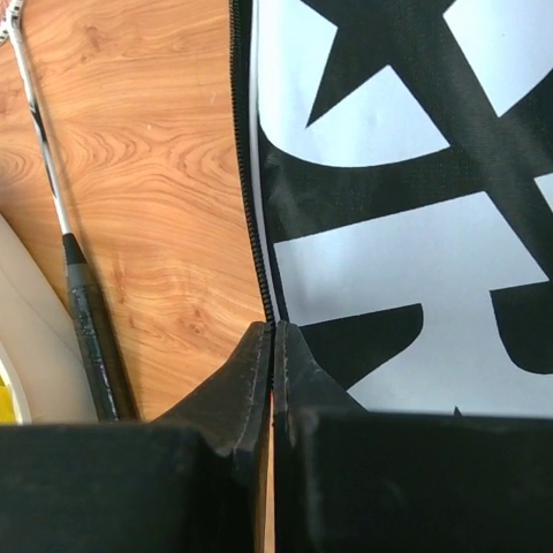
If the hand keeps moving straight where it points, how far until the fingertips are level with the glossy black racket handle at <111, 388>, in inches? Something like 3.4 in.
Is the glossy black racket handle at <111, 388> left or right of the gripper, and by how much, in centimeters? My estimate is 11.5 cm to the left.
